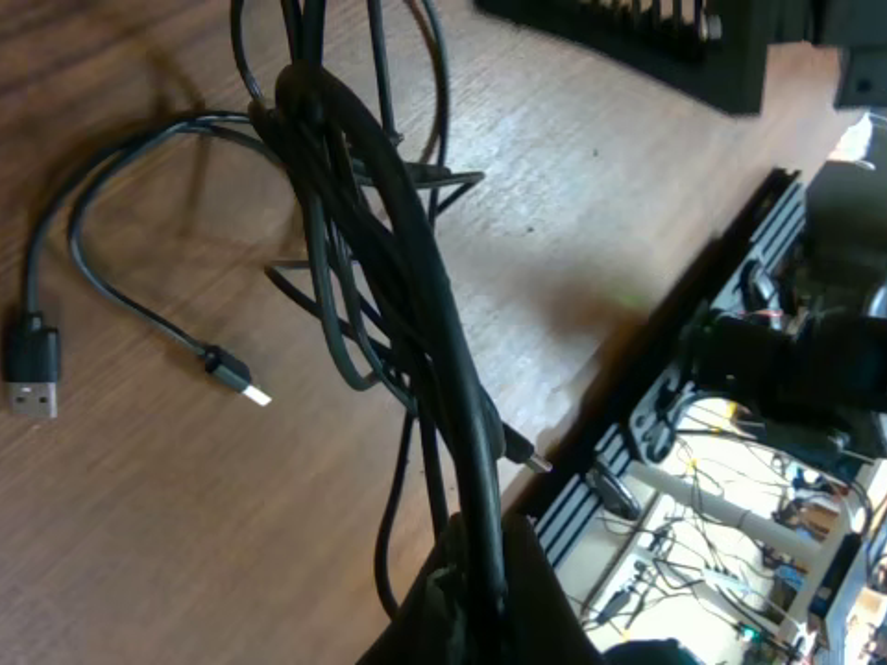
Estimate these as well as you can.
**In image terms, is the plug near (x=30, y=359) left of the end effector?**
yes

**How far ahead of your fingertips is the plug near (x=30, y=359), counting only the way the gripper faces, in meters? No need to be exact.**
about 0.10 m

